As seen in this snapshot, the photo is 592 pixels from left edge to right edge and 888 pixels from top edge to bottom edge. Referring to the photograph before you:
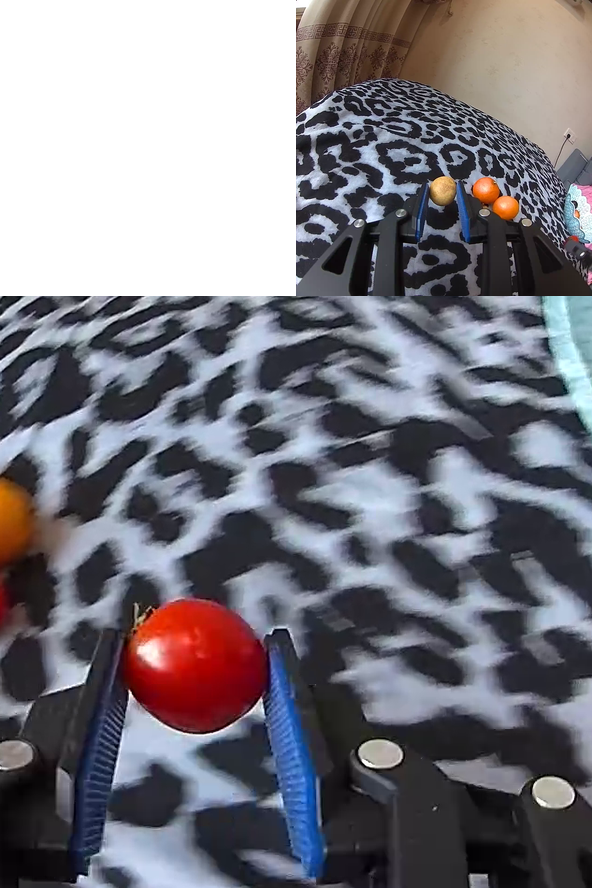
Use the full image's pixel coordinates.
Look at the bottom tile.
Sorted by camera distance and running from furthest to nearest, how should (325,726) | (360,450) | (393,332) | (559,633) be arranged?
(393,332) > (360,450) > (559,633) > (325,726)

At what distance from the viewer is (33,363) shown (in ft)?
0.93

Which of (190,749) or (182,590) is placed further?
(182,590)

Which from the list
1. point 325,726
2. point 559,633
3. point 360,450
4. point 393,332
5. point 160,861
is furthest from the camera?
point 393,332

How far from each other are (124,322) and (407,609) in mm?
235

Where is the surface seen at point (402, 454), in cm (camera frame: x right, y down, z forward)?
(4.3, -5.3, 21.9)

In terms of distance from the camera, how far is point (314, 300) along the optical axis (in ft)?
0.92

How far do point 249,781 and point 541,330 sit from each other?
0.24 metres

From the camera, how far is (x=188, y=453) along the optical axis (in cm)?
23.6

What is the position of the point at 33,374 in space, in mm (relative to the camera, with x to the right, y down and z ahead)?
(-145, -120, 280)

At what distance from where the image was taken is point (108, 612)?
0.20 m

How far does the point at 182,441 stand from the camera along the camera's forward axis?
241mm

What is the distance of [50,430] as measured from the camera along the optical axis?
257 mm

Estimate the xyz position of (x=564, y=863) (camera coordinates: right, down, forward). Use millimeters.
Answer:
(37, 37, 65)

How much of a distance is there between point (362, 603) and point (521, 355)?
0.15m

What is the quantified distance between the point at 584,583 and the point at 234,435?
0.15m

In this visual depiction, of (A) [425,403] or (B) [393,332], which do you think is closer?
(A) [425,403]

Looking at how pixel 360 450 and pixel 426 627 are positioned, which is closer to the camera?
pixel 426 627

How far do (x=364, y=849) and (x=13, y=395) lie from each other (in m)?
0.30

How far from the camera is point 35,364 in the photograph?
0.928 ft

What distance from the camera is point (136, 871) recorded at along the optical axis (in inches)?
5.85

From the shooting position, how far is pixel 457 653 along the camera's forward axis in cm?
17.5

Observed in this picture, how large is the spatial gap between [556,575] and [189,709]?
0.13 m
